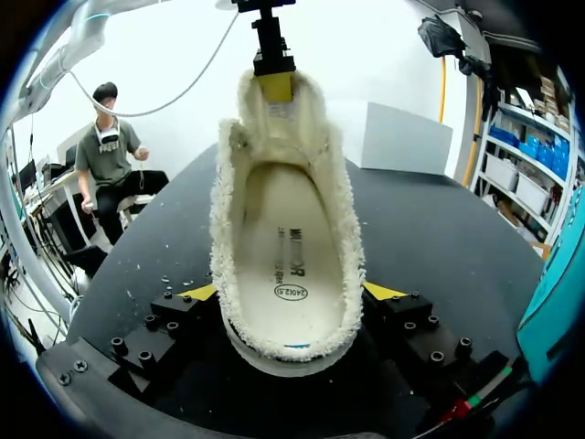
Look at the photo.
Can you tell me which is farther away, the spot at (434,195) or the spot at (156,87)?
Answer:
the spot at (156,87)
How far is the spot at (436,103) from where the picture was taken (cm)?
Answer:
~130.0 cm
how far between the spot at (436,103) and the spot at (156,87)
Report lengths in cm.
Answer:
~262.7 cm
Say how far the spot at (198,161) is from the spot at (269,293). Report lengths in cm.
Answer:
~41.6 cm
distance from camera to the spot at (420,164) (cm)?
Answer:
~39.0 cm
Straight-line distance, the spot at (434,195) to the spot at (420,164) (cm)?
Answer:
~14.5 cm
